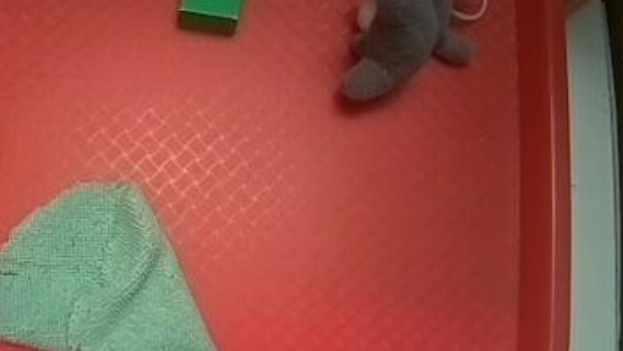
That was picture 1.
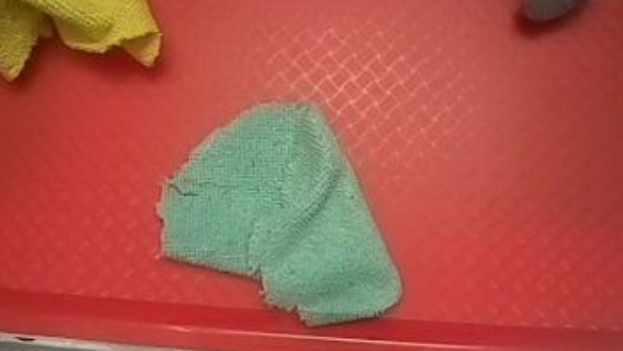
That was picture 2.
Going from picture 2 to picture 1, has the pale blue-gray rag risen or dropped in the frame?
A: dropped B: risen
A: dropped
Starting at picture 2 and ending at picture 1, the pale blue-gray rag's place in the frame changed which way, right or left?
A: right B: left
B: left
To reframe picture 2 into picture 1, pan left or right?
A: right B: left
A: right
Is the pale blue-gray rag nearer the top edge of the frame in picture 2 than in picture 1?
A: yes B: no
A: yes
